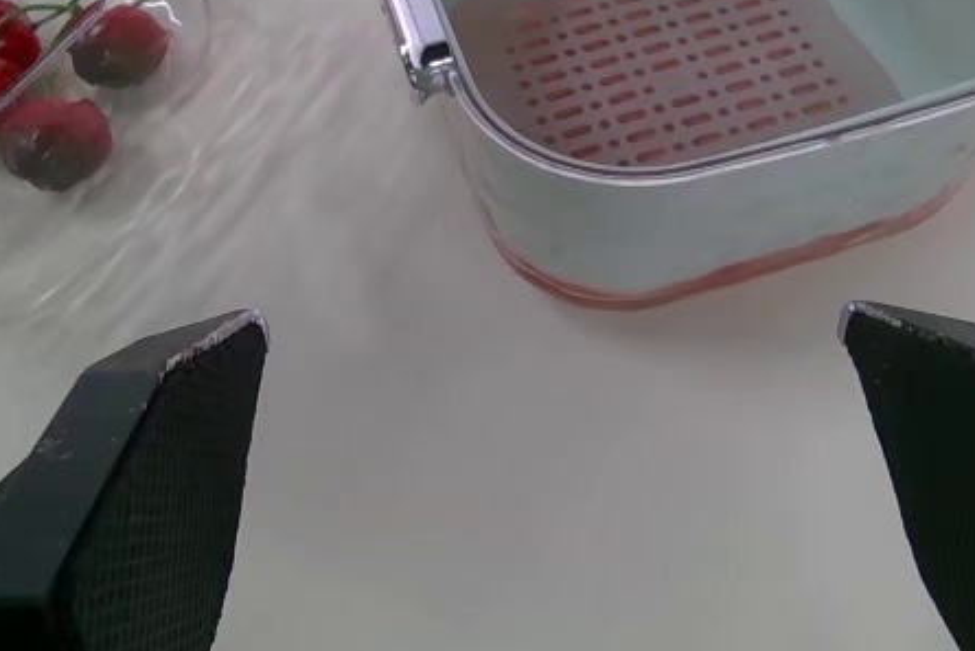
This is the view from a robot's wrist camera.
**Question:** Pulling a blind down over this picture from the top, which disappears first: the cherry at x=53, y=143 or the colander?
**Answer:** the colander

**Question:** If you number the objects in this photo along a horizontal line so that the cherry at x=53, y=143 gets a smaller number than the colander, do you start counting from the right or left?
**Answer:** left

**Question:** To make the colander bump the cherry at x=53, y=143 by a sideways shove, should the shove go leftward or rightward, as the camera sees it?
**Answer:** leftward

